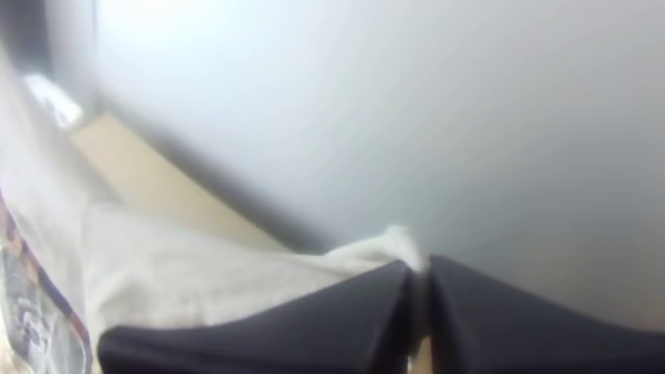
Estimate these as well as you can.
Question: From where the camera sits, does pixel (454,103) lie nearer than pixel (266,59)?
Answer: yes

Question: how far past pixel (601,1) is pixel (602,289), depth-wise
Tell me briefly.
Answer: Depth difference is 15.4 cm.

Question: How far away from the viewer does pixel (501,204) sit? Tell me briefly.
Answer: Somewhere near 54.4 cm.

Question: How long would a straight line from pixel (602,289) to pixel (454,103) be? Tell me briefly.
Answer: The distance is about 31.8 cm.

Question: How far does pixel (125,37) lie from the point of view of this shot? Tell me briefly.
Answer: About 96.0 cm.

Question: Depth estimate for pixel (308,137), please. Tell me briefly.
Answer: Around 70.5 cm.

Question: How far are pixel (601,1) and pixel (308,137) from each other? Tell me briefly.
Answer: Around 46.9 cm.

